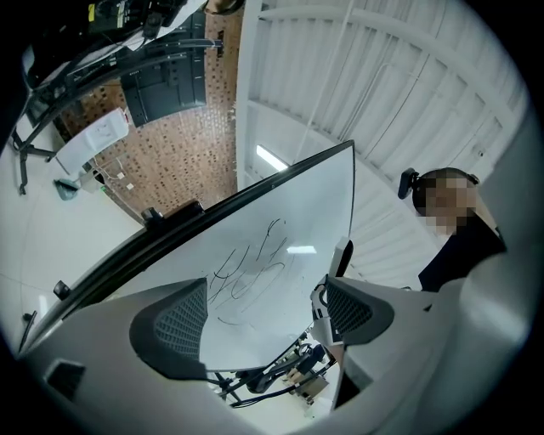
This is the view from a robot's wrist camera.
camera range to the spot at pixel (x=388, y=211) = 1358 mm.
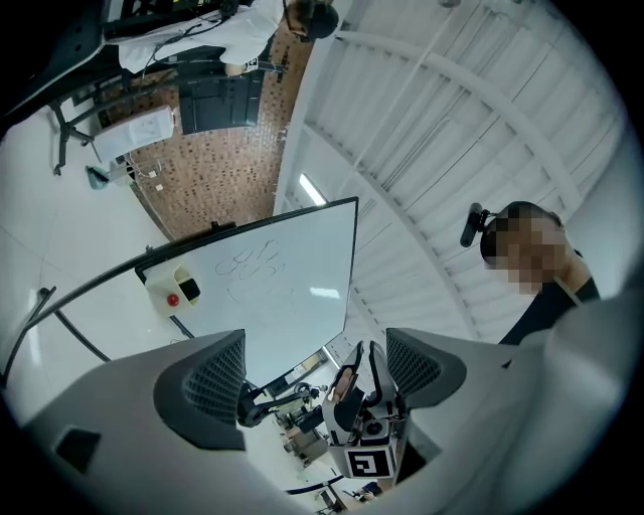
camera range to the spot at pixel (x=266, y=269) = 545 mm.
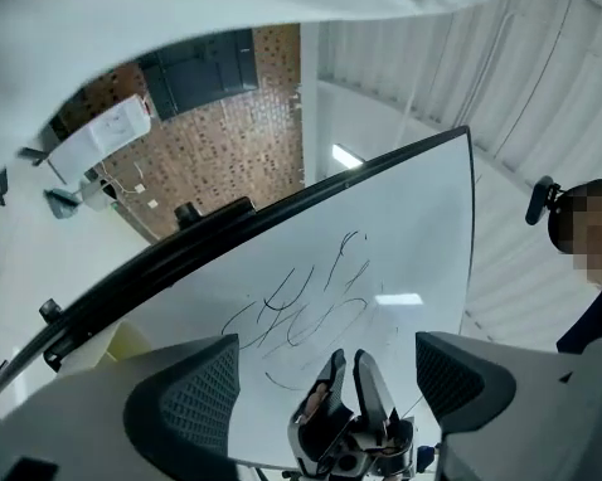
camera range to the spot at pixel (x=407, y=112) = 1262 mm.
